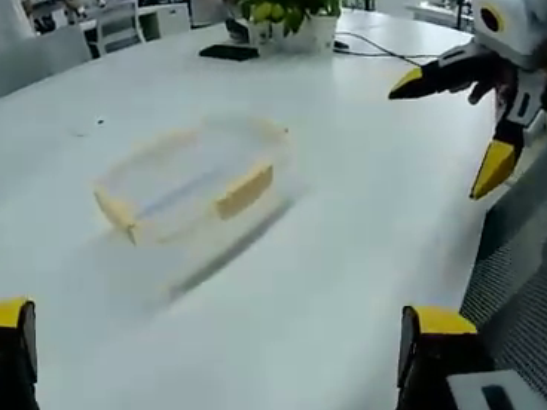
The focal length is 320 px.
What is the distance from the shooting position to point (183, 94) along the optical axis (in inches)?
22.66

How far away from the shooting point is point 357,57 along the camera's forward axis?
2.532 feet

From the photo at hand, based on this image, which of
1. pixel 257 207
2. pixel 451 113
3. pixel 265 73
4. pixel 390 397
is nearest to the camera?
pixel 390 397

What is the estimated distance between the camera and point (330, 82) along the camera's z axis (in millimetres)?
612

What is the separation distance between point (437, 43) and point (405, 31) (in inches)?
8.33

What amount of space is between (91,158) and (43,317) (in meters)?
0.268

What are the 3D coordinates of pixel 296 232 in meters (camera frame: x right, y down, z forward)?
(0.022, 0.027, 0.302)

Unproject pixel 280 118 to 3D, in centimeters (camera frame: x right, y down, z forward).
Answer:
(1.2, -13.6, 48.5)

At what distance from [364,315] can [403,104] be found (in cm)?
43.7

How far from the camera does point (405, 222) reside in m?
0.309

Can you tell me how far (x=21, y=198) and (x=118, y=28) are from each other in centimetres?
313.1

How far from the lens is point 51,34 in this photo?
0.788 metres

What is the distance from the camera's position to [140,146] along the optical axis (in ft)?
1.383

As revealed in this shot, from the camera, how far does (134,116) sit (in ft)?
1.660

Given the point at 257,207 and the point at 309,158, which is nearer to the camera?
the point at 257,207

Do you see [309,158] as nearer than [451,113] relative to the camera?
Yes

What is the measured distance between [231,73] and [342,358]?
63.1 cm

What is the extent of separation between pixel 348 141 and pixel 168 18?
11.113ft

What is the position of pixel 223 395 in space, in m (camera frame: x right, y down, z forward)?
(-0.028, 0.131, 0.184)

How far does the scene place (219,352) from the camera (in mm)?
209

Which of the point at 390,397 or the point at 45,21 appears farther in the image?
the point at 45,21

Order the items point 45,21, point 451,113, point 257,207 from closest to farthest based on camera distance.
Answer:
1. point 257,207
2. point 451,113
3. point 45,21

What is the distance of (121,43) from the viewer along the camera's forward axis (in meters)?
2.679
